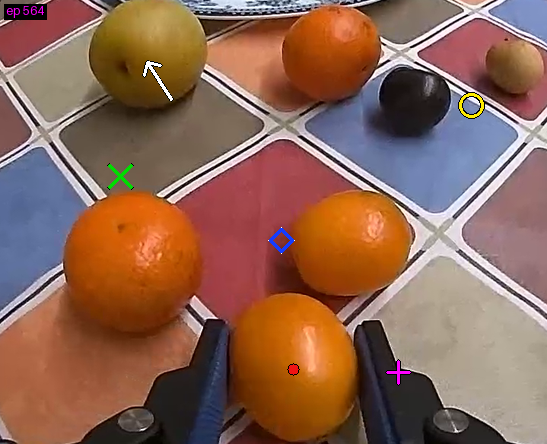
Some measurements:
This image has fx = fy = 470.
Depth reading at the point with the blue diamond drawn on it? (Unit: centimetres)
approx. 15.4 cm
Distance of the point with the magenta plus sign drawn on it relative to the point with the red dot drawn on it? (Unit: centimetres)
approx. 2.3 cm
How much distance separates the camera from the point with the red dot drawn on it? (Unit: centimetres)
approx. 9.9 cm
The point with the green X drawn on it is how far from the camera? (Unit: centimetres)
approx. 17.4 cm
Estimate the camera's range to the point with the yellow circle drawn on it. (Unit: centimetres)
approx. 19.0 cm
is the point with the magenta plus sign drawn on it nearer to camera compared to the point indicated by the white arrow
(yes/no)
yes
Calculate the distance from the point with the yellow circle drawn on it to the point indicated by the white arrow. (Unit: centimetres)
approx. 13.8 cm
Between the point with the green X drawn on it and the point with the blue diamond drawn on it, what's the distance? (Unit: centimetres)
approx. 6.9 cm
